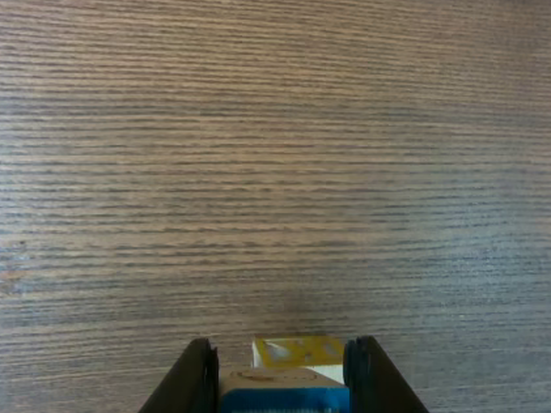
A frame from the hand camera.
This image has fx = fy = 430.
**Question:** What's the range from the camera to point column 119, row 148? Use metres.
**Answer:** The camera is 0.144 meters from point column 119, row 148.

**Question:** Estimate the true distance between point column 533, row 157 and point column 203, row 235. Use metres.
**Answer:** Around 0.137 meters, point to point.

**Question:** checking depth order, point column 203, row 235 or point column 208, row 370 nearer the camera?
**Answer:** Going with point column 208, row 370.

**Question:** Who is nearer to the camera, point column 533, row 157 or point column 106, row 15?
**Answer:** Should be point column 106, row 15.

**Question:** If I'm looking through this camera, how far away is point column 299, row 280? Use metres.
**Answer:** Maybe 0.153 meters.

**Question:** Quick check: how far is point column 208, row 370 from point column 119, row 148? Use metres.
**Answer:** It's about 0.089 meters.

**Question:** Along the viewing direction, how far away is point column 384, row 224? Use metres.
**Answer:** The depth is 0.159 meters.

